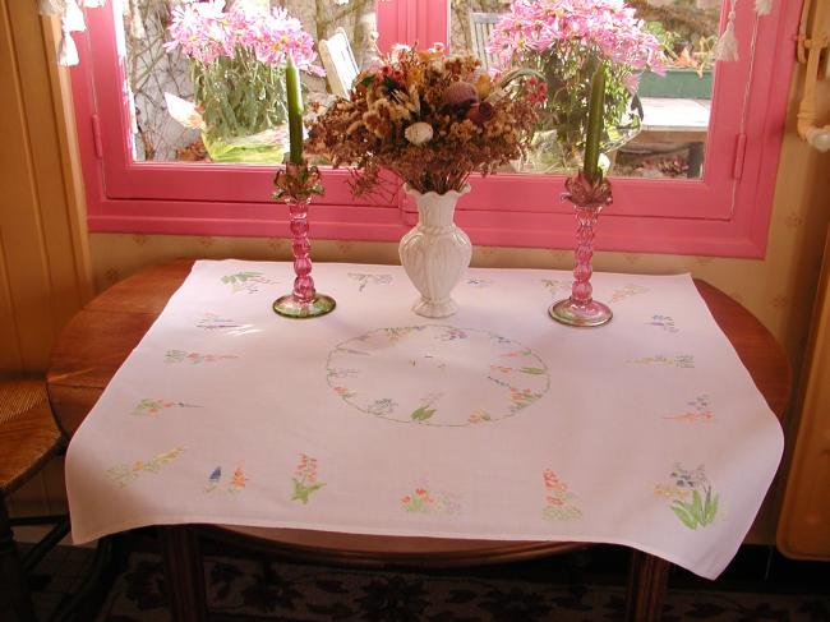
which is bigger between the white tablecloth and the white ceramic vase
The white tablecloth, at its longest.
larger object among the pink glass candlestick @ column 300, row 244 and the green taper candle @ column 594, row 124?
The pink glass candlestick, in real size.
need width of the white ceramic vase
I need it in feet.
It's about 0.4 feet across.
